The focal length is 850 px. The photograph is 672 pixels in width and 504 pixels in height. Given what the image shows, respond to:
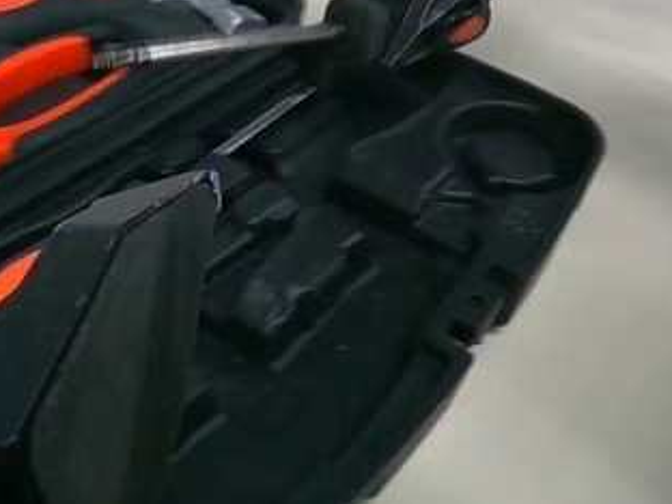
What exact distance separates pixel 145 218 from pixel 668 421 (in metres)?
0.21

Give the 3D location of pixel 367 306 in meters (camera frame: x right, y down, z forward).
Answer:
(0.010, 0.017, 0.271)

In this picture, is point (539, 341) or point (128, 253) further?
point (539, 341)

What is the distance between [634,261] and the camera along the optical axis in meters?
0.30

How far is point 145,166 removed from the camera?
28.8 cm

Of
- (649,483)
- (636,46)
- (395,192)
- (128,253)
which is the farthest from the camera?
(636,46)

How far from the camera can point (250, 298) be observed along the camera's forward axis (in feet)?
0.82

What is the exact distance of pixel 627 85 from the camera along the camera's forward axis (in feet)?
1.26

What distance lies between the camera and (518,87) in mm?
328

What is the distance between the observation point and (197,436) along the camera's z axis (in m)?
0.23

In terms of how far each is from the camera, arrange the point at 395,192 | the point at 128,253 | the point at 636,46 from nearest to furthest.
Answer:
the point at 128,253
the point at 395,192
the point at 636,46

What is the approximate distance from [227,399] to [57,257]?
0.17 meters

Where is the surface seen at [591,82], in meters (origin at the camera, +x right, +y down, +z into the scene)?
(0.119, -0.079, 0.384)

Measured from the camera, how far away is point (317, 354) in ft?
0.84

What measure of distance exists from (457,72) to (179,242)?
264 millimetres

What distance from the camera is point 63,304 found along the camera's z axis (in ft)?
0.23

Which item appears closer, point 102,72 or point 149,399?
point 149,399

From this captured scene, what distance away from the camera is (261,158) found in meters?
0.31

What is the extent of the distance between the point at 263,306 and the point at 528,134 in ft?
0.45

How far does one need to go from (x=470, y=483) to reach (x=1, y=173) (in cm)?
16.8

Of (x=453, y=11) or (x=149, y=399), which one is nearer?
(x=149, y=399)

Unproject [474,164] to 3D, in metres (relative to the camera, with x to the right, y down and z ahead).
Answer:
(0.051, -0.032, 0.308)

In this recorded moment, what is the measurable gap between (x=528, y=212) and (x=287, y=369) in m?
0.10
